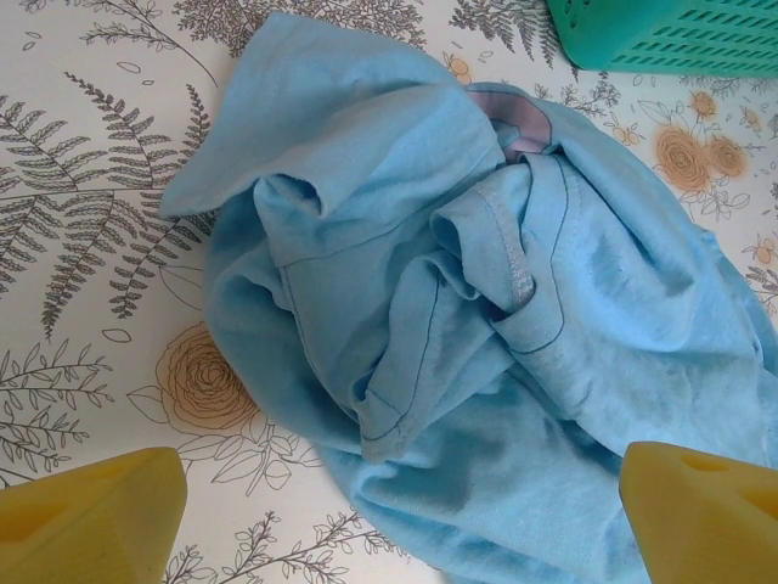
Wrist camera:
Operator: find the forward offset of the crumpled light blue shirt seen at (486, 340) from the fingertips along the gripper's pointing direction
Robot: About 7.5 cm.
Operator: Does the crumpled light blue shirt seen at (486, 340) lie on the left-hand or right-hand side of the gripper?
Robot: Right, judging by the image.
